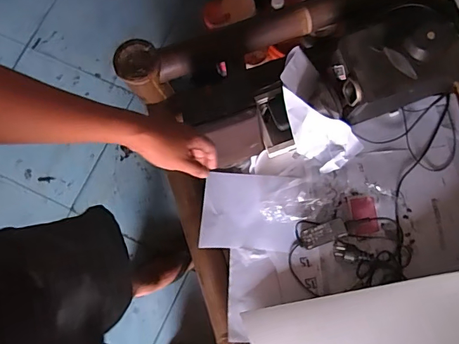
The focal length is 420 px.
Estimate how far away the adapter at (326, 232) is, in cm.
86.1
